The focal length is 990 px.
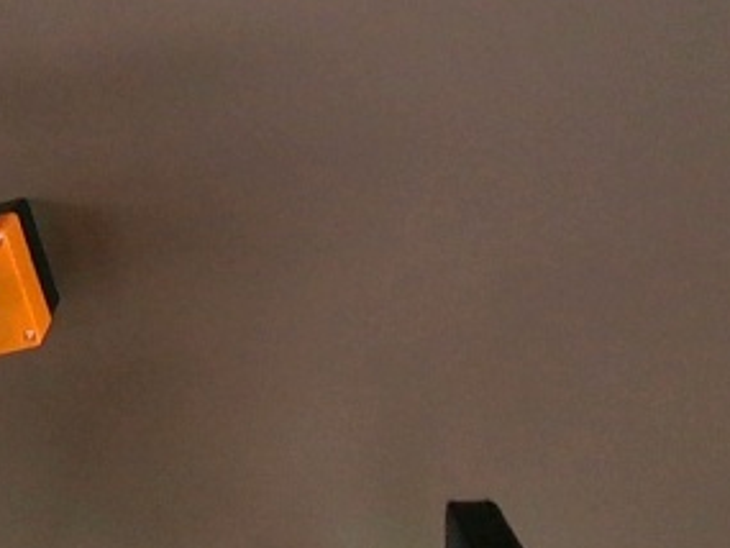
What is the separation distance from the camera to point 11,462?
0.70m

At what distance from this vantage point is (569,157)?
0.65 m

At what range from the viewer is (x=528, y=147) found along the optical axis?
644 millimetres

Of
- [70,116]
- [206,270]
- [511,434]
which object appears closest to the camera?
[70,116]

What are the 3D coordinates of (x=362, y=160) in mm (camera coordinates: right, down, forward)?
(-3, -73, 635)

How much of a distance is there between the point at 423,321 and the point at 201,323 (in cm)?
14.9

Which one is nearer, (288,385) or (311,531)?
(288,385)

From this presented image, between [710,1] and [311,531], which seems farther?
[311,531]

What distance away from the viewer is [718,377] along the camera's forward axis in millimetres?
721

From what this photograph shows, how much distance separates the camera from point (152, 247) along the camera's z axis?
644 mm

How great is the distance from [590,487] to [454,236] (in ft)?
0.71

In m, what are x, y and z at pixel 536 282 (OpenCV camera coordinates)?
(0.111, 0.004, 0.681)

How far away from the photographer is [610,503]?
0.75 metres

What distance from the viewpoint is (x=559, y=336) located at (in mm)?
698

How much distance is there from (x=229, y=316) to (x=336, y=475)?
5.67 inches

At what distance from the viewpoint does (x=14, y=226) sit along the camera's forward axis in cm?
58.7

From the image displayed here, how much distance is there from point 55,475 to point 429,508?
268 mm

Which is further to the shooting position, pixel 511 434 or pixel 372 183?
pixel 511 434

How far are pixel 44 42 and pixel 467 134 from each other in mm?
272

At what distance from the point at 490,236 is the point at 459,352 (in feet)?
0.28

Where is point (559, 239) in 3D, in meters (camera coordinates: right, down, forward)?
(0.124, -0.024, 0.670)

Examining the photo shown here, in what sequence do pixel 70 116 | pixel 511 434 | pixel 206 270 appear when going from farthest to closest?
pixel 511 434
pixel 206 270
pixel 70 116

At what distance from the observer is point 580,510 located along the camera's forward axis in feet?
2.47
